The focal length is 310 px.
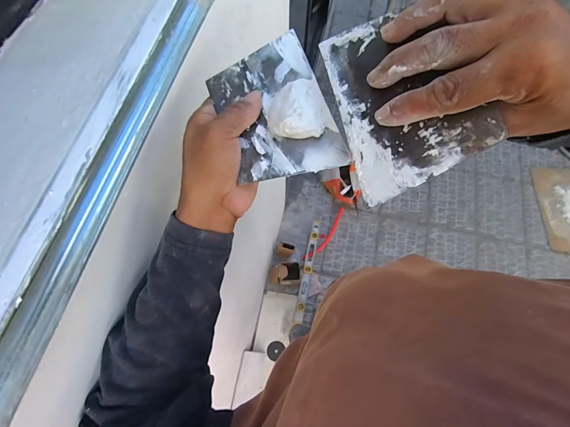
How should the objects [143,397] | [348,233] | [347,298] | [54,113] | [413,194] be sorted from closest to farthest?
[54,113]
[143,397]
[347,298]
[348,233]
[413,194]

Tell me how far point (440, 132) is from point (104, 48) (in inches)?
9.92

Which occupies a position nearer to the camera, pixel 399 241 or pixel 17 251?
pixel 17 251

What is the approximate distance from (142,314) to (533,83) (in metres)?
0.328

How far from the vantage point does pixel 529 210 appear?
2225mm

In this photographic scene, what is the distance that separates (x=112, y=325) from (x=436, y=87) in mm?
334

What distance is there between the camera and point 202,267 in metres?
0.272

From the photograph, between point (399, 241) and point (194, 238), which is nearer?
point (194, 238)

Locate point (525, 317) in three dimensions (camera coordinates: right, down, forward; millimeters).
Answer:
(164, 71, 211)

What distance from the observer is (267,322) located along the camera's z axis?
75.43 inches

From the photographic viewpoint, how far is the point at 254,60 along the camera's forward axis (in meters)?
0.299

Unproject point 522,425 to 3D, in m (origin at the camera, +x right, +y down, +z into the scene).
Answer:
(0.115, 0.102, 0.150)

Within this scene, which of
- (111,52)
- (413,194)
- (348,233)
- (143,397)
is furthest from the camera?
(413,194)

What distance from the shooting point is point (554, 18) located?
162 mm

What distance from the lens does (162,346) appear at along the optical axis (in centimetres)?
27.6

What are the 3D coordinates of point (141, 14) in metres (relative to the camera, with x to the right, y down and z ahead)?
(-0.116, -0.160, 0.249)

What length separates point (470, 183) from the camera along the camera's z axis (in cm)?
227.2

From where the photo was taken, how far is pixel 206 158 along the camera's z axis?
248mm

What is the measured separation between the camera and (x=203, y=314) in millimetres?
299

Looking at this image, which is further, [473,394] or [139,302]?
[139,302]

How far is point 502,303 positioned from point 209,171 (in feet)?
0.804

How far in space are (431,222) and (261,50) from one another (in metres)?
2.183

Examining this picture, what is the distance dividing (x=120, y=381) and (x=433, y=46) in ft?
1.166
